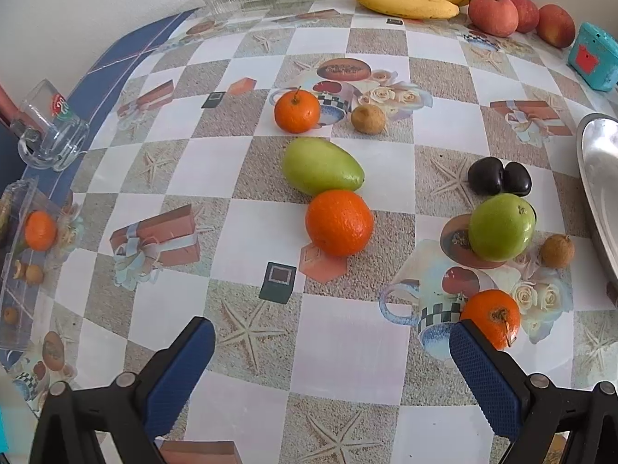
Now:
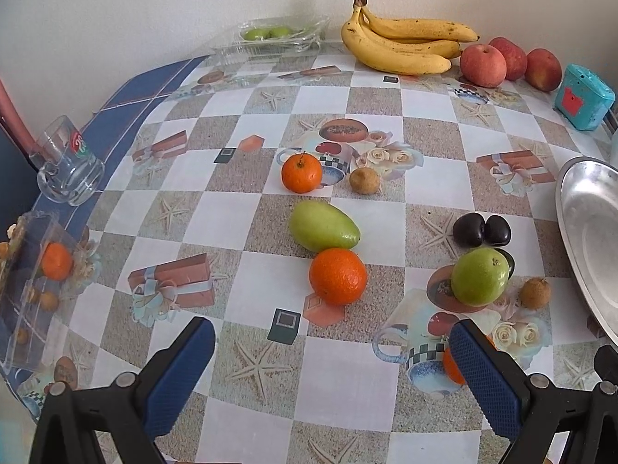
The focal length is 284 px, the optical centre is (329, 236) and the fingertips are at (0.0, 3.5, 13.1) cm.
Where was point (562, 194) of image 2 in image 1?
[582, 148]
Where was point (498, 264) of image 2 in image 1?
[524, 212]
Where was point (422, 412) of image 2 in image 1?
[435, 382]
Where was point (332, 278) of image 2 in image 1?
[332, 224]
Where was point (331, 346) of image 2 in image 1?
[332, 304]
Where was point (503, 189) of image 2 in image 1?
[519, 137]
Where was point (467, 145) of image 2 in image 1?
[479, 89]
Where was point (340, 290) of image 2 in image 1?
[342, 238]
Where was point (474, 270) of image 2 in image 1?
[497, 218]
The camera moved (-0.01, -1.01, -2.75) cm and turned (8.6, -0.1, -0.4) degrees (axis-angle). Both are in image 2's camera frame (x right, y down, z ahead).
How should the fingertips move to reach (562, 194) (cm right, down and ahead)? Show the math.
Match in image 1: (582, 148)
Lens distortion: too large to triangulate
Depth ≈ 21.1 cm
Right of the camera ≈ 23.4 cm
Down from the camera ≈ -4.2 cm
From the fingertips = (right, down, depth) - fingertips = (23.4, -4.2, 21.1) - (0.0, 3.5, 13.1) = (23.4, -7.7, 8.0) cm
Between the fingers? no
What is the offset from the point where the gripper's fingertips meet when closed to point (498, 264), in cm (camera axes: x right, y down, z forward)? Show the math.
Match in image 1: (524, 212)
Lens distortion: too large to triangulate
Depth ≈ 15.5 cm
Right of the camera ≈ 10.6 cm
Down from the camera ≈ 1.8 cm
From the fingertips = (right, down, depth) - fingertips = (10.6, 1.8, 15.5) - (0.0, 3.5, 13.1) = (10.6, -1.7, 2.4) cm
Between the fingers? no
